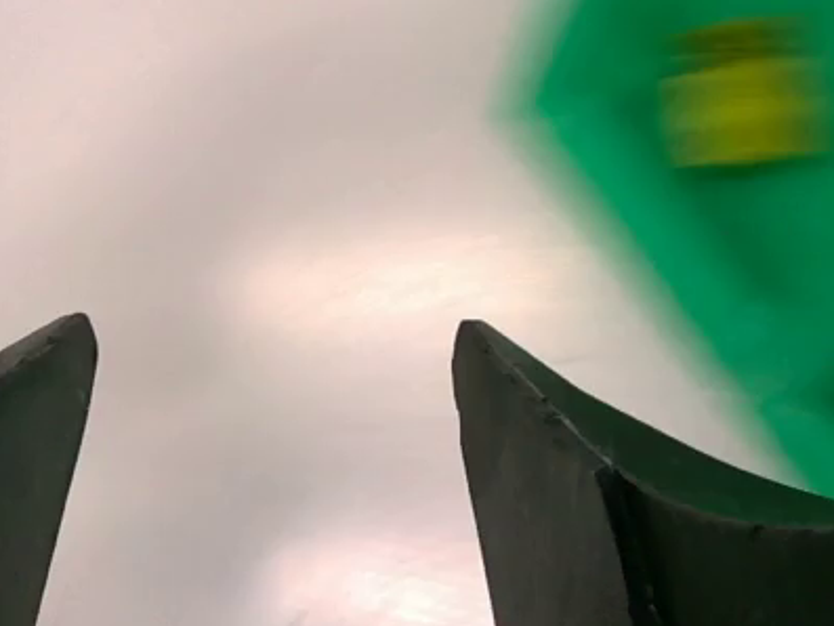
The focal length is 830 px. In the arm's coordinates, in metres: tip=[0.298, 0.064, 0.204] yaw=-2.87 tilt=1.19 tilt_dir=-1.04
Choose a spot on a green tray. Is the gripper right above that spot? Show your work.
Green tray: at (772, 19)
Where the gripper would land: (571, 383)
Offset right in the picture: about 0.081 m
Offset up in the picture: about 0.118 m
Picture right, in the arm's axes = (cos(yaw), sin(yaw)) = (cos(-2.87), sin(-2.87)) = (-0.963, -0.268)
Picture up, in the arm's axes = (-sin(yaw), cos(yaw)) = (0.268, -0.963)
Move = offset right * picture right + offset up * picture up = 0.081 * (-0.963, -0.268) + 0.118 * (0.268, -0.963) = (-0.046, -0.135) m
Goal = tip + move = (0.298, 0.064) + (-0.046, -0.135) = (0.252, -0.071) m
Distance to move = sqrt((-0.046)^2 + (-0.135)^2) = 0.143 m
Lined up (within 0.02 m)? 0.143 >= 0.02, so no
